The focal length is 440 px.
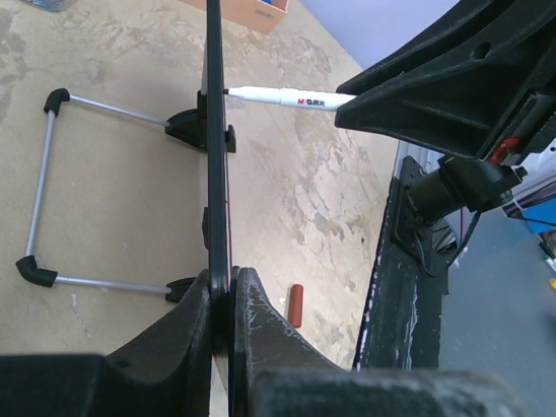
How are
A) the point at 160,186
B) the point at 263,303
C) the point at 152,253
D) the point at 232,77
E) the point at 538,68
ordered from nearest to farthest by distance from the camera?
the point at 263,303 → the point at 538,68 → the point at 152,253 → the point at 160,186 → the point at 232,77

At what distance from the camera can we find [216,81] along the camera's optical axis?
0.161 meters

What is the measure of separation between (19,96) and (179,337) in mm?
310

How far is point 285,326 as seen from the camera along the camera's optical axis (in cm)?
9.7

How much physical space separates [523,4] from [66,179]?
29.4cm

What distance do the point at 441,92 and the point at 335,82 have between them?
475 mm

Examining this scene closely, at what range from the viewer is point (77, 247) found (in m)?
0.295

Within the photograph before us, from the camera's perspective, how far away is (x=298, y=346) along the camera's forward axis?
8.5 cm

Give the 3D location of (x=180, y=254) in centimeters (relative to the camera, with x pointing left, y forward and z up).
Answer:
(7.9, 34.8, -3.7)

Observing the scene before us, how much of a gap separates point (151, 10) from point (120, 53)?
93 millimetres

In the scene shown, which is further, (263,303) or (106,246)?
(106,246)

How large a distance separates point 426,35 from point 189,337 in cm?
20.2

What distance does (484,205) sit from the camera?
551 millimetres

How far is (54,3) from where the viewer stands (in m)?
0.367

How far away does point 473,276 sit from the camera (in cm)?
67.1

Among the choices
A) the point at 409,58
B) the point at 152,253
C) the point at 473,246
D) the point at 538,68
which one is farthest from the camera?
the point at 473,246

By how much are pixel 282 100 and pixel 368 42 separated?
0.627 metres

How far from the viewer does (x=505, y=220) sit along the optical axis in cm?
88.5

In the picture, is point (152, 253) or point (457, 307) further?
point (457, 307)

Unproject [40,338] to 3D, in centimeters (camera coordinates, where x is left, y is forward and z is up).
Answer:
(14.4, 25.5, -7.9)

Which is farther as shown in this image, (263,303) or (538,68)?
(538,68)

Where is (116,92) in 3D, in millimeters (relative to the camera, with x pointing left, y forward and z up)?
(145, 381, 103)

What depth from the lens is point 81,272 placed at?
290 mm
